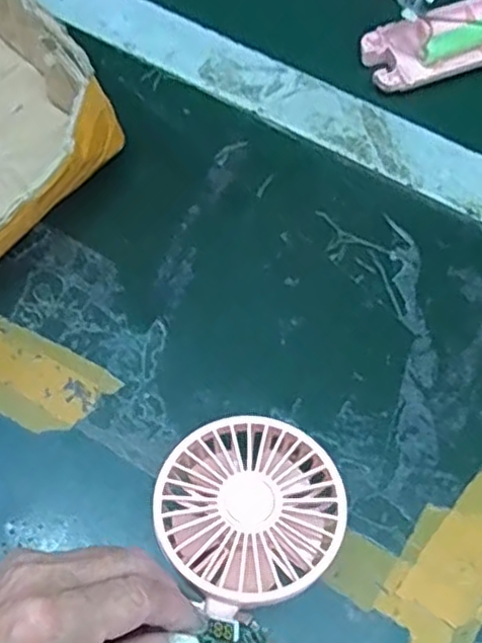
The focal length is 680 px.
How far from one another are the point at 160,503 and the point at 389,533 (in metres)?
0.123

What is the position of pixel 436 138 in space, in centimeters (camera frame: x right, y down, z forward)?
(11.6, -10.4, 45.0)

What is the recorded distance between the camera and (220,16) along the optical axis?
643mm

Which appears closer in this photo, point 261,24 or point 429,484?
point 429,484

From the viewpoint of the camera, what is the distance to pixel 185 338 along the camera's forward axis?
0.387m

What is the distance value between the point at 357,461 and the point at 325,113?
219mm

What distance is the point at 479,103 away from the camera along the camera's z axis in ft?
1.574

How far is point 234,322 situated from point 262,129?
0.436 ft

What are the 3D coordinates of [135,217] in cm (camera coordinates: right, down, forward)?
(-6.4, -5.8, 42.2)

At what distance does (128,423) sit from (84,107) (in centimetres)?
16.5

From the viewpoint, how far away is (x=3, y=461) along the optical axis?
350 millimetres

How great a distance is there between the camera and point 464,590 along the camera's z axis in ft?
1.089

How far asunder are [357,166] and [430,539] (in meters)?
0.225

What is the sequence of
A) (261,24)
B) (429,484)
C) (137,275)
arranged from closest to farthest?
(429,484) → (137,275) → (261,24)

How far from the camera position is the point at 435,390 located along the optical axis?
38.1cm

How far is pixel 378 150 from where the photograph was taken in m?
0.445

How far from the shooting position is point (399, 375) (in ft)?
1.260

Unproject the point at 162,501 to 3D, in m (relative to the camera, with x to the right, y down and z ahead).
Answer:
(-0.036, 0.083, 0.302)

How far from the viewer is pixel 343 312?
401 millimetres

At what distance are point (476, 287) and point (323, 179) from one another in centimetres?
11.0

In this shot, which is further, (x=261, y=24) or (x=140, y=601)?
(x=261, y=24)

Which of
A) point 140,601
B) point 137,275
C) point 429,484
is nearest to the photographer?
point 140,601
